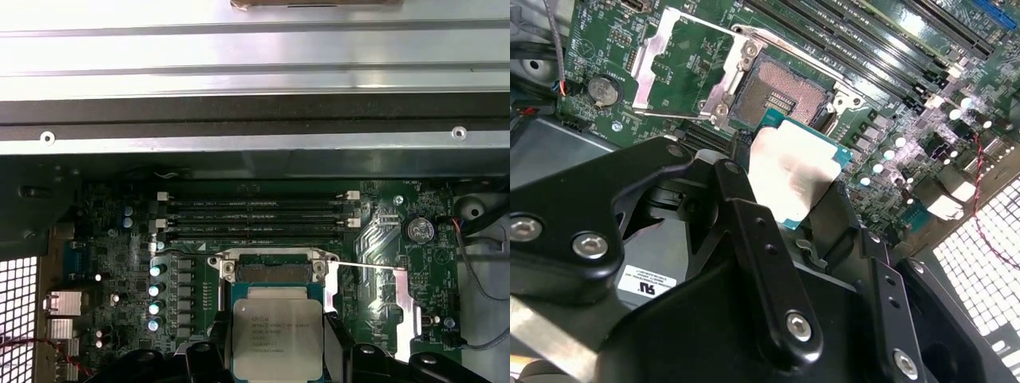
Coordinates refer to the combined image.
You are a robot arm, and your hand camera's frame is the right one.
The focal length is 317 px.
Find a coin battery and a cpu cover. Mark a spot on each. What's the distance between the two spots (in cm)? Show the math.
Coin battery: at (604, 90), depth ≈ 21.7 cm
Cpu cover: at (682, 59), depth ≈ 21.1 cm
Offset in the image plane ≈ 5.9 cm
Depth offset = 21.7 − 21.1 = 0.6 cm
Distance = √(offset in the image plane² + depth offset²) = √(5.9² + 0.6²) = 5.9 cm
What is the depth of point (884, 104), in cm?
22.6
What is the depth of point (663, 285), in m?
0.18
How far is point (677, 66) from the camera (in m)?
0.21
